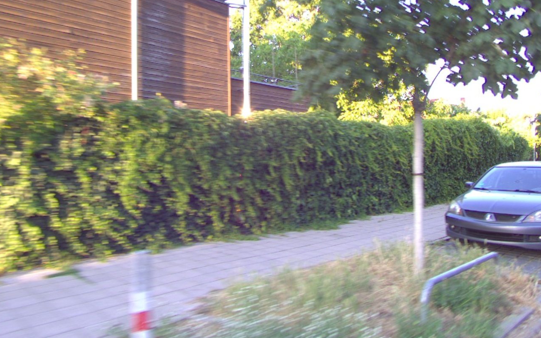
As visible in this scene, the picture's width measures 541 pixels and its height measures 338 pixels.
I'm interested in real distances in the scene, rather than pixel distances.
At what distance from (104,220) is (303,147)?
432cm

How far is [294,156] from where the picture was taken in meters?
8.54

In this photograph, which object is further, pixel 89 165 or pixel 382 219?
pixel 382 219

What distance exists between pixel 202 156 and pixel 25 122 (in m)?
2.66

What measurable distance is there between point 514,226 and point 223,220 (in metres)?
4.61

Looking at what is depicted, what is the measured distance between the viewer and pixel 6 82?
17.4ft

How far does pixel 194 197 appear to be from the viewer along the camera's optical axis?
7248 mm

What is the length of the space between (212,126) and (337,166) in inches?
148

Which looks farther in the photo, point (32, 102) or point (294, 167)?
point (294, 167)

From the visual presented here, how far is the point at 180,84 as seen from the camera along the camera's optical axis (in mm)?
10308

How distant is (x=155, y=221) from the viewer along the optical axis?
6690mm

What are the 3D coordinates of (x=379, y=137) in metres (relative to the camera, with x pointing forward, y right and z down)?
(10.82, 2.72, -0.76)

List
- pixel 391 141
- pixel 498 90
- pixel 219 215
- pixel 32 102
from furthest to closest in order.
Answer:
pixel 391 141 → pixel 219 215 → pixel 32 102 → pixel 498 90

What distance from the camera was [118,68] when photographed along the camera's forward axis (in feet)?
29.9

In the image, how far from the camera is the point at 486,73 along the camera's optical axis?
13.5ft

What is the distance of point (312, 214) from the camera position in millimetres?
9187

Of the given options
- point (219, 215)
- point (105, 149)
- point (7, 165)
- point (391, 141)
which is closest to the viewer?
point (7, 165)

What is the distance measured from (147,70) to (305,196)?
463 centimetres

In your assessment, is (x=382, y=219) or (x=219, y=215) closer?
(x=219, y=215)

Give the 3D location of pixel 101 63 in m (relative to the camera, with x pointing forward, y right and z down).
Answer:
(8.80, -3.68, -2.19)

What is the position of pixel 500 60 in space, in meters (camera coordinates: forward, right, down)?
(3.92, 2.06, -0.95)

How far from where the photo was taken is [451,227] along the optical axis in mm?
7082

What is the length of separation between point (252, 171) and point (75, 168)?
318 centimetres
